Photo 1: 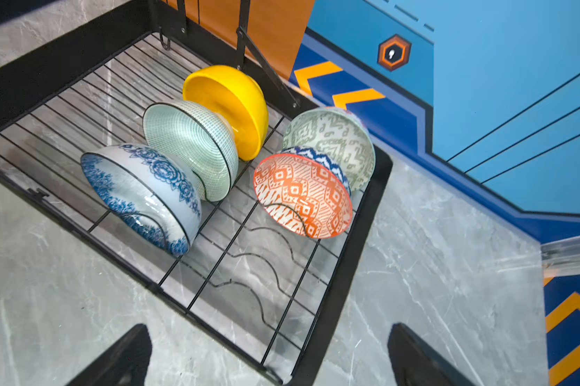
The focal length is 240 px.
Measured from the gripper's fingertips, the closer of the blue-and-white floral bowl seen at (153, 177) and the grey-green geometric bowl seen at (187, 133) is the blue-and-white floral bowl.
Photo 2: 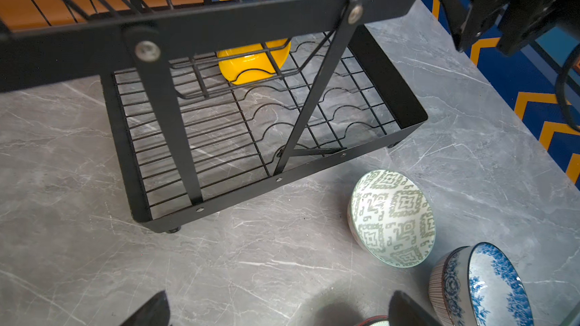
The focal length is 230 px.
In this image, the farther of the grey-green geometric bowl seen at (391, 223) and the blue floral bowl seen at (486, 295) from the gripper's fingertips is the blue floral bowl.
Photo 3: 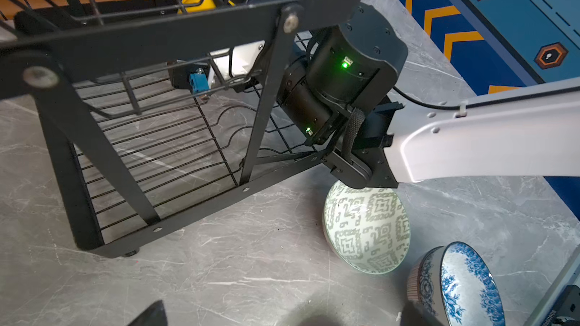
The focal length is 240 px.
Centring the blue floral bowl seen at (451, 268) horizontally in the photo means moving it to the left.
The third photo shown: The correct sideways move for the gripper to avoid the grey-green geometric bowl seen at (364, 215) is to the left.
